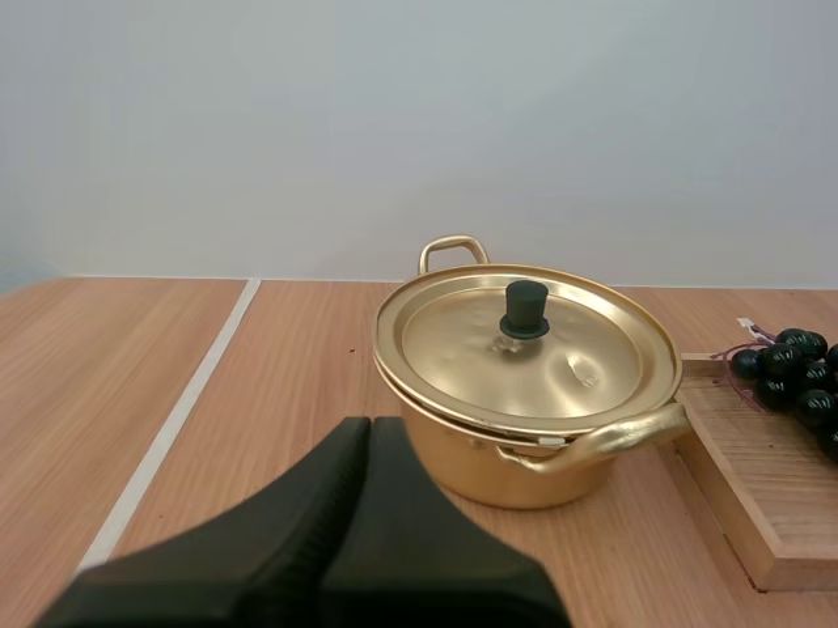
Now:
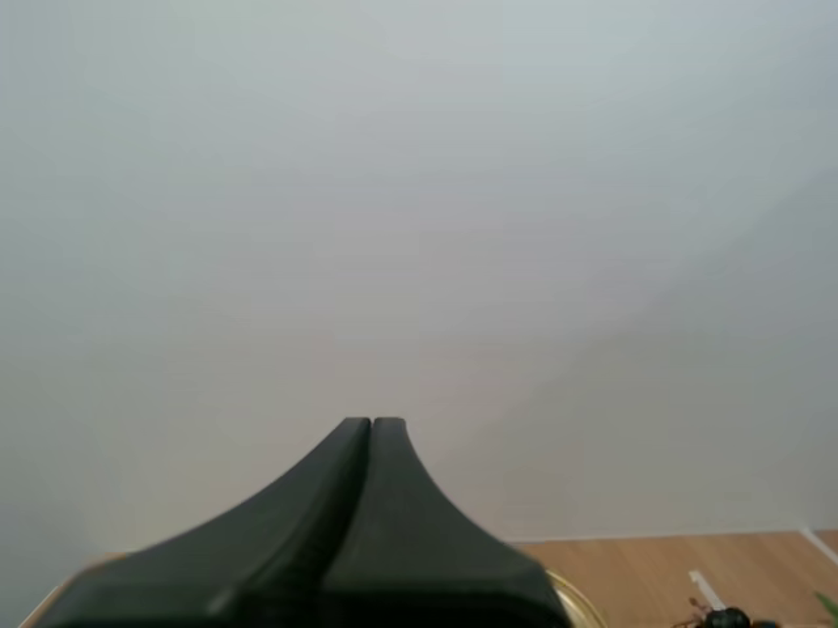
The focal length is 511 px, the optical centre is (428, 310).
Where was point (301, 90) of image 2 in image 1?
out of view
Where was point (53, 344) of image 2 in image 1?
out of view
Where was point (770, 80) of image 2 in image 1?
out of view
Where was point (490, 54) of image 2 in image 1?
out of view
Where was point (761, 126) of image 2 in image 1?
out of view
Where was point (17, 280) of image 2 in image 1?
out of view
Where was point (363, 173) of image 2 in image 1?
out of view
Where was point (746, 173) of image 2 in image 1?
out of view
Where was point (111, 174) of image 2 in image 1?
out of view
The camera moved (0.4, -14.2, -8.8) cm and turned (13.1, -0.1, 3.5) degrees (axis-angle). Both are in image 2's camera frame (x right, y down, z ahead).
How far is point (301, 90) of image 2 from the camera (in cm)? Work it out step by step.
In image 1: out of view, so can't triangulate
Estimated depth ≈ 36.9 cm
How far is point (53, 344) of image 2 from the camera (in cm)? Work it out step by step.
In image 1: out of view, so can't triangulate
Estimated depth ≈ 42.7 cm
